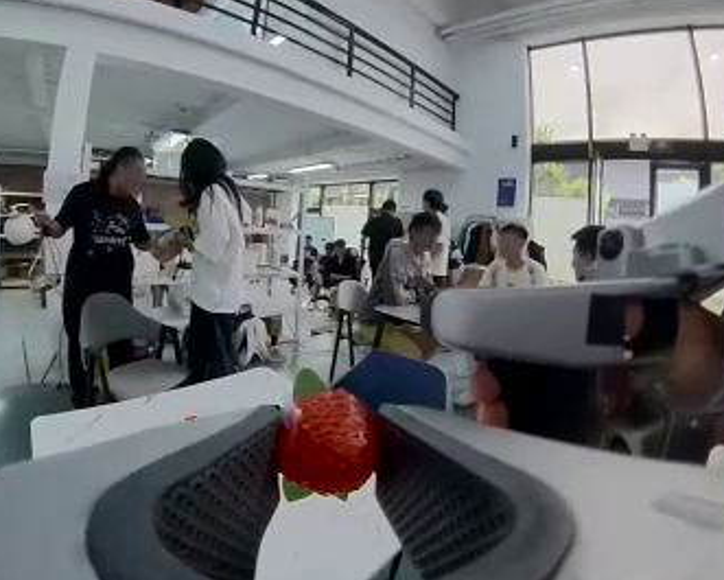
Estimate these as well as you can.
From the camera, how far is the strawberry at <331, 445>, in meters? 0.097 meters
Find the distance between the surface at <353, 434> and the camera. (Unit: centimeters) 10.1 centimeters
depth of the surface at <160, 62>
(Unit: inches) 71.2 inches
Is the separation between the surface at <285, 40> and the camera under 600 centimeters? yes
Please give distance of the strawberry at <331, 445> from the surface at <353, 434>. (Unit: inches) 0.3 inches
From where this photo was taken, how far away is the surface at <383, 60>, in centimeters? 370.2 centimeters
